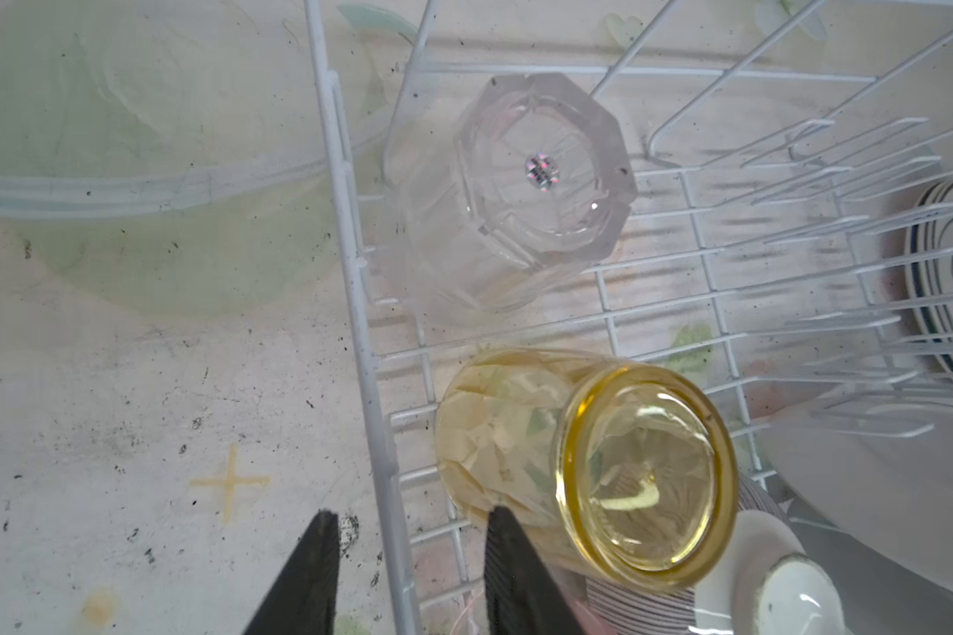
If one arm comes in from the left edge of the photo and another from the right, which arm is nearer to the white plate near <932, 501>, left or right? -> right
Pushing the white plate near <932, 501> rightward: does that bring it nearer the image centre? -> no
